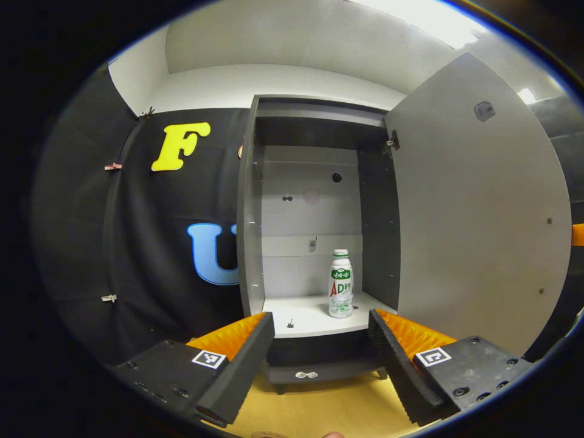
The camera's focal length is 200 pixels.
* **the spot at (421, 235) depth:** 33.7 centimetres.
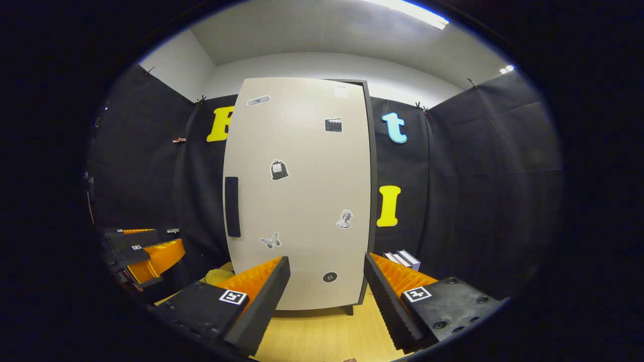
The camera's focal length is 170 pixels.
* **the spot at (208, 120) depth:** 79.4 centimetres.
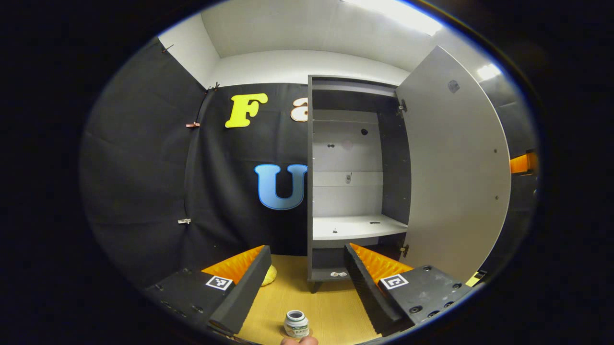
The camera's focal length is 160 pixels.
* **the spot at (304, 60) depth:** 107.3 centimetres.
